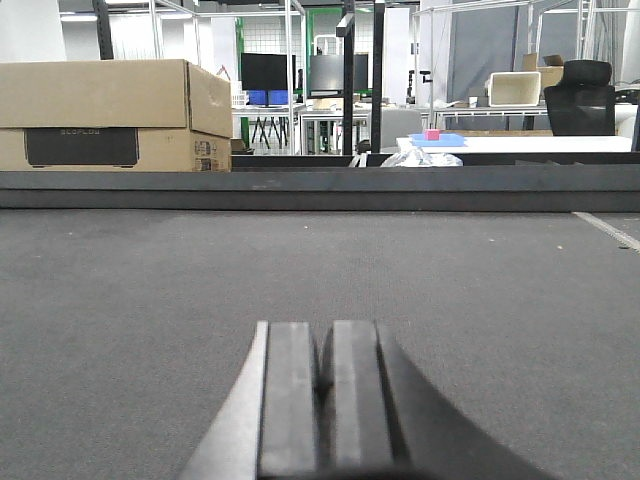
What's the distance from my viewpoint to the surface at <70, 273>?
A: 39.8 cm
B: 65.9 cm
B
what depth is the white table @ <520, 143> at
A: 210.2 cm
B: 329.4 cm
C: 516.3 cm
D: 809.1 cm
A
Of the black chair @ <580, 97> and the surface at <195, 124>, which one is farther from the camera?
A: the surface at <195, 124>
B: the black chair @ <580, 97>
B
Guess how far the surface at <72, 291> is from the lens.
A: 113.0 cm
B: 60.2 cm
B
